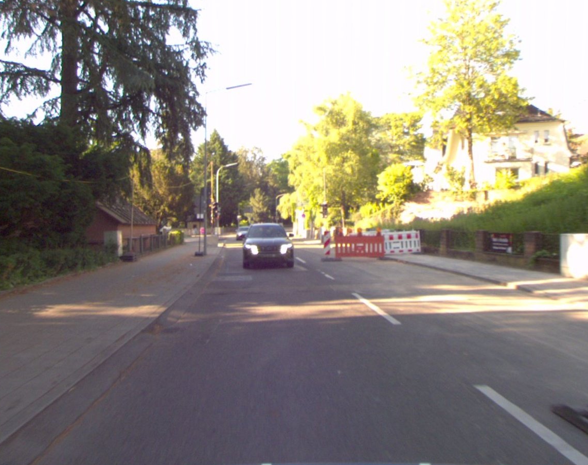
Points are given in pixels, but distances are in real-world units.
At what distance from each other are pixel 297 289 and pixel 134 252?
1105cm

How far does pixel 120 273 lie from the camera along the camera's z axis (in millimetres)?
14887

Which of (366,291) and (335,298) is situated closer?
(335,298)

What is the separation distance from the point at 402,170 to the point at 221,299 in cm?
3422

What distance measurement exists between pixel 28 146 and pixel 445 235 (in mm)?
15548

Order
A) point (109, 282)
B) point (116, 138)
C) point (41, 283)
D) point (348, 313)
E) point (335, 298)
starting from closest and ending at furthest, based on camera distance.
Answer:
point (348, 313) → point (335, 298) → point (41, 283) → point (109, 282) → point (116, 138)

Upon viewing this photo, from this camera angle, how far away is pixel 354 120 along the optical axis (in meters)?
49.8

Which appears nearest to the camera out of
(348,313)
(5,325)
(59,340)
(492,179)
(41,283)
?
(59,340)

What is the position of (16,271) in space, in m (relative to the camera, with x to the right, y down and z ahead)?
(-6.33, 0.87, 10.25)

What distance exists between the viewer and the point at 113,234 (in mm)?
17751

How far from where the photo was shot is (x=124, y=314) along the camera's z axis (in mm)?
8291

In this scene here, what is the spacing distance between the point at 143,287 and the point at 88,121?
27.0 feet

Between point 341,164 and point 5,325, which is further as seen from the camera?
point 341,164

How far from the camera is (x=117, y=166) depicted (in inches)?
576

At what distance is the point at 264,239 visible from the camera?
57.1 ft

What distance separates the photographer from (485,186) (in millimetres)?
41149

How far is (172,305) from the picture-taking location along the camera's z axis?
9352mm

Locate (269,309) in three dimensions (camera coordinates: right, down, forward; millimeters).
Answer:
(-509, 1491, 9060)

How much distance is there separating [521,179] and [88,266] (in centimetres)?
3708

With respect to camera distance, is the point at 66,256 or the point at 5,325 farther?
the point at 66,256

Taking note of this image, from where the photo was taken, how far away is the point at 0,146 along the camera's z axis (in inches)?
442

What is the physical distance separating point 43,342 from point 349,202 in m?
48.6

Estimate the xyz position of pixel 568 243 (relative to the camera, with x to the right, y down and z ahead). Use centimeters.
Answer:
(676, 27, 1209)
